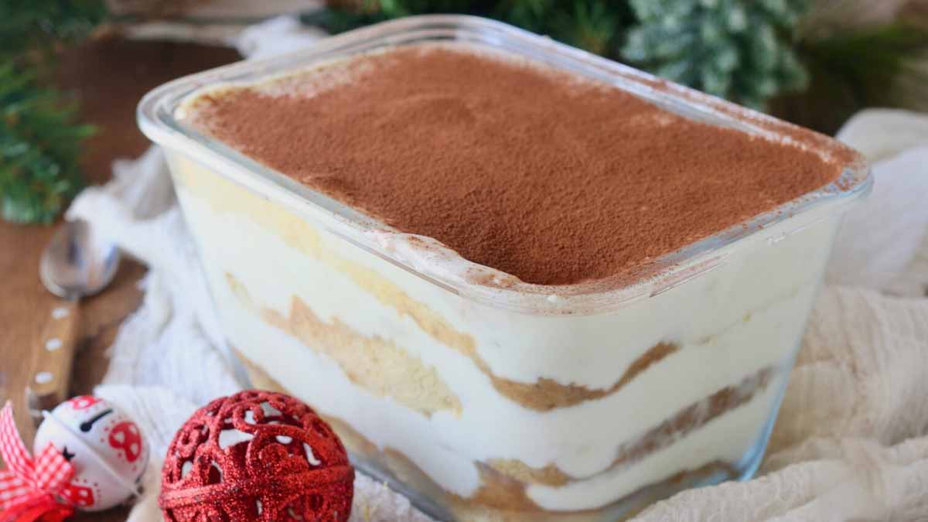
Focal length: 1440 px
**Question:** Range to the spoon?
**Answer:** 53.7 centimetres.

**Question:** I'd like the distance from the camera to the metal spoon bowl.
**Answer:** 55.3 centimetres.

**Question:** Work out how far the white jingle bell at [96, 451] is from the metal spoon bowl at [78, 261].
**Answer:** 16.0 centimetres.

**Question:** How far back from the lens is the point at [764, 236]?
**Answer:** 36.7 centimetres.

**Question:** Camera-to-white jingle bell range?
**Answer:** 40.8 centimetres.

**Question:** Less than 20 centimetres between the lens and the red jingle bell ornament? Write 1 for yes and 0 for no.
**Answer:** 0

